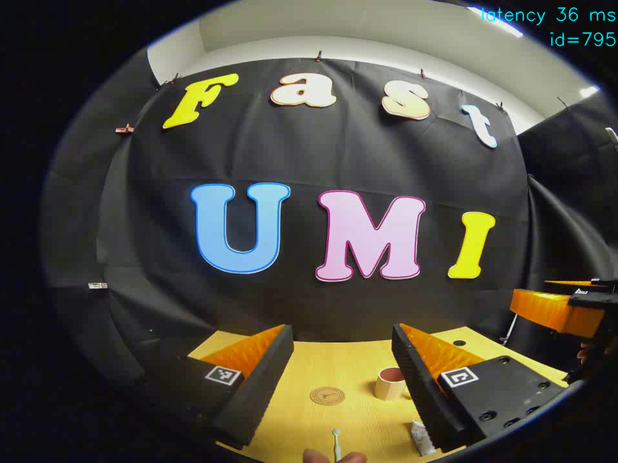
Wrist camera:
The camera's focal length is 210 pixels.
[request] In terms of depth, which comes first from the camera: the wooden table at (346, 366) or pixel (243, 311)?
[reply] Should be the wooden table at (346, 366).
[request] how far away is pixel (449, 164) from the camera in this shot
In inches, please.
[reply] Somewhere near 22.4 inches.
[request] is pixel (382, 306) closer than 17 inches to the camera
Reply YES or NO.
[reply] NO
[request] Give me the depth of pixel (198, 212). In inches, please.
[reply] Close to 23.6 inches.
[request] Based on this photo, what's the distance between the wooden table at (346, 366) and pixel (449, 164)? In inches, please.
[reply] Approximately 34.3 inches.
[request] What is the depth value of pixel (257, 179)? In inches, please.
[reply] About 23.6 inches from the camera.
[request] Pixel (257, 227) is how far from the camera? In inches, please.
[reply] Roughly 23.6 inches.
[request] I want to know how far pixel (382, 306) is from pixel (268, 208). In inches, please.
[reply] About 20.4 inches.
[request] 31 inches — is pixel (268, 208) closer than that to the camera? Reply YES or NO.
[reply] YES
